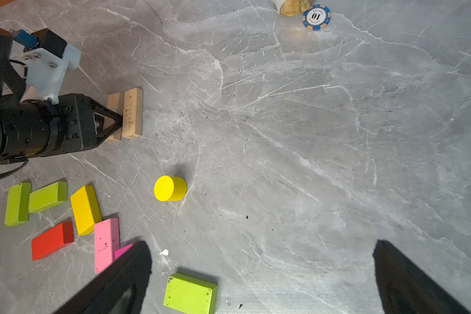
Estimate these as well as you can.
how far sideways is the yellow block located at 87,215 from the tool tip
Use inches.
Probably 9.9 in left.
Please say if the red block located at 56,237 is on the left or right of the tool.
Left.
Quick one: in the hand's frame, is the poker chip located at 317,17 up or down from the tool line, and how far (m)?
Move the gripper 0.068 m up.
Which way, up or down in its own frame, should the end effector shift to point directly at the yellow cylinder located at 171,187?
You'd move down.
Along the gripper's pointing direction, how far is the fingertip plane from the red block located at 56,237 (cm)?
17.2 cm or so.
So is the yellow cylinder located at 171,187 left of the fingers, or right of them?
My answer: left.
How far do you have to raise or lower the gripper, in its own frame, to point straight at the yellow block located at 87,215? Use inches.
It's 6.9 in down.
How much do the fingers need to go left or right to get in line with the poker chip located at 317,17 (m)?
My estimate is 0.085 m right.
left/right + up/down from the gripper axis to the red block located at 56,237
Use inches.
Go 11.9 in left and 8.2 in down.
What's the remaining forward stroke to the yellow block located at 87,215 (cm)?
Still 18.2 cm.
